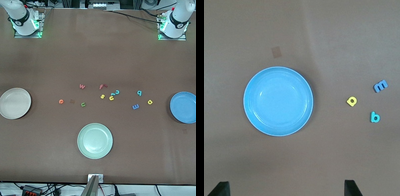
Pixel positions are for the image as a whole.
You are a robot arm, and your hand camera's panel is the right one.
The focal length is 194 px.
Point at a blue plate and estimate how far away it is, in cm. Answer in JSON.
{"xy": [278, 101], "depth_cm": 56.8}
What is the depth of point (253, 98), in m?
0.560
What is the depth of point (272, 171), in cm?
59.9
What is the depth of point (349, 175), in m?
0.599
